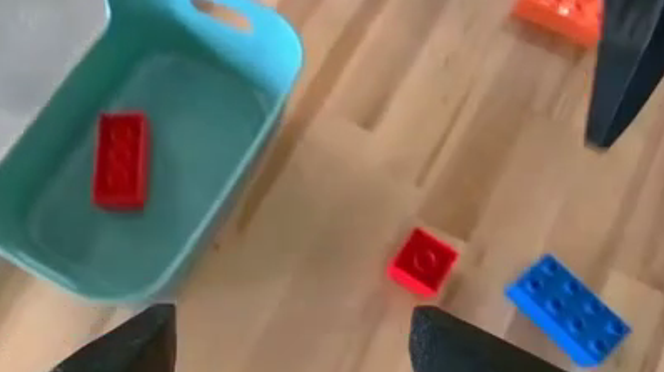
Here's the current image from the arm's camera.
The long orange plastic brick at [559, 2] lies to the gripper's right.
The teal bin at [201, 72] is positioned to the gripper's left.
Relative to where the jaws point in the wrist view, the long orange plastic brick at [559, 2] is 3 inches up.
